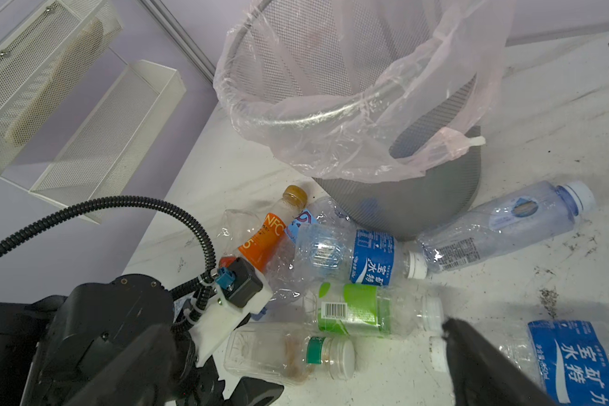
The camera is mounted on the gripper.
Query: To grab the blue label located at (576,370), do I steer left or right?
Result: Right
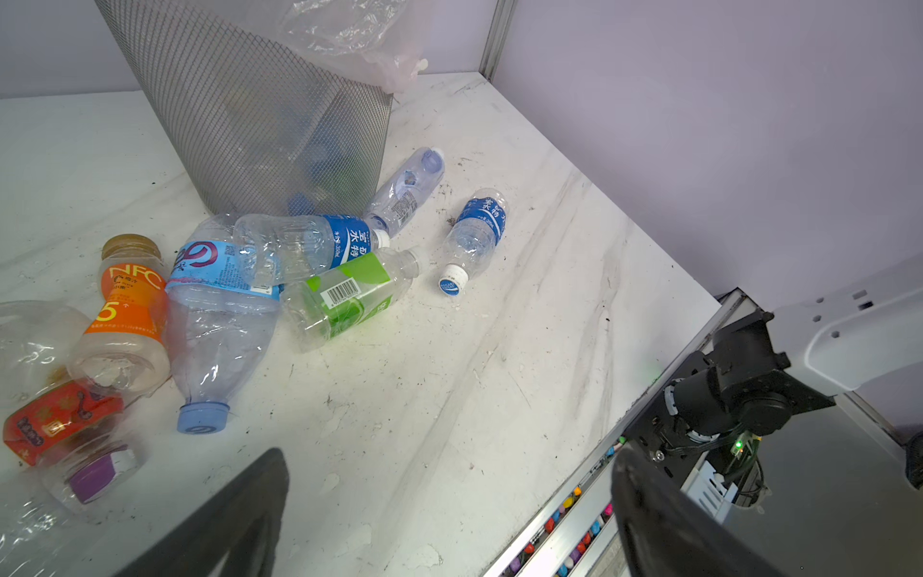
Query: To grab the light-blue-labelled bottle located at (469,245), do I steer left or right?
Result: Right
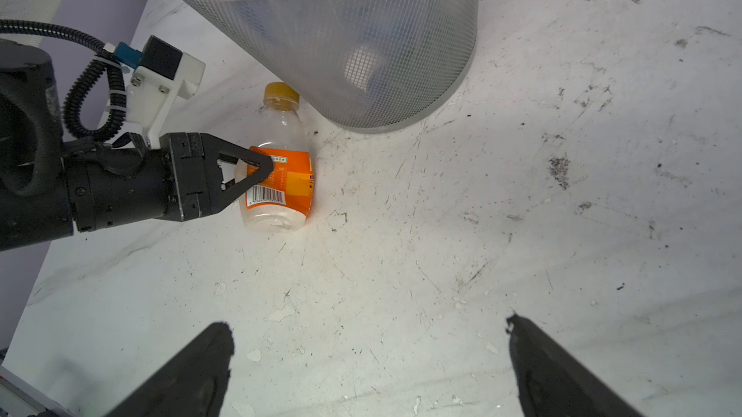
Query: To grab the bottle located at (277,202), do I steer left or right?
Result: Left
